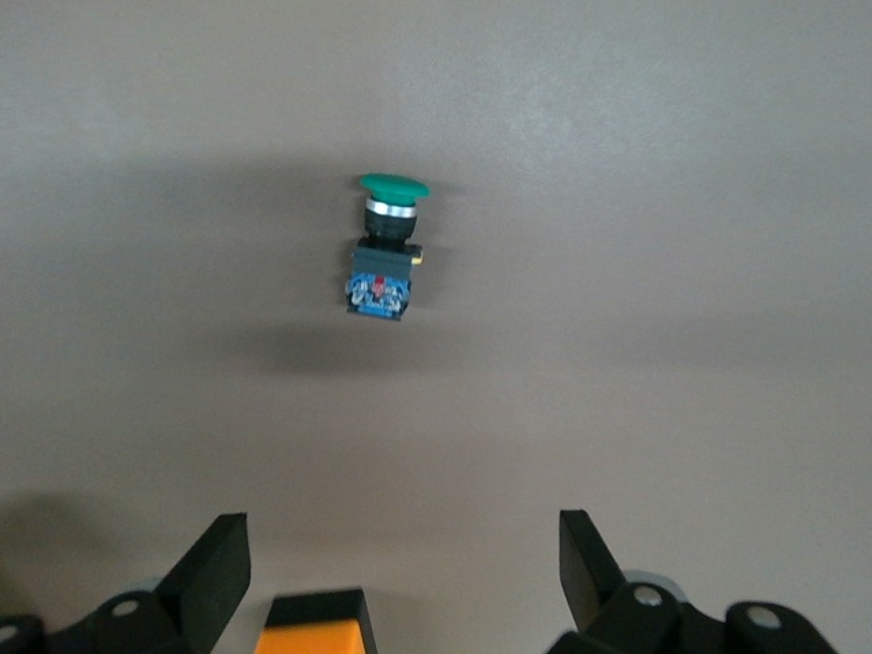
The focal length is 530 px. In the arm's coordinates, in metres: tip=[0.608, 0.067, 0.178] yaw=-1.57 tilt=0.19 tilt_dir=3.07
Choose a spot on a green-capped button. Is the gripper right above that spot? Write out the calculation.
Green-capped button: at (391, 190)
Going straight down, the gripper lands at: (423, 335)
Gap right in the picture ≈ -0.014 m
Gap up in the picture ≈ 0.092 m
Picture right, in the arm's axes = (cos(yaw), sin(yaw)) = (cos(-1.57), sin(-1.57)) = (0.001, -1.000)
Picture up, in the arm's axes = (-sin(yaw), cos(yaw)) = (1.000, 0.001)
Move = gap right * picture right + gap up * picture up = -0.014 * (0.001, -1.000) + 0.092 * (1.000, 0.001) = (0.092, 0.014) m
Goal = tip + move = (0.608, 0.067) + (0.092, 0.014) = (0.700, 0.081) m
Length of the move = sqrt(0.092^2 + 0.014^2) = 0.093 m
Lined up (within 0.02 m)? 0.093 >= 0.02, so no
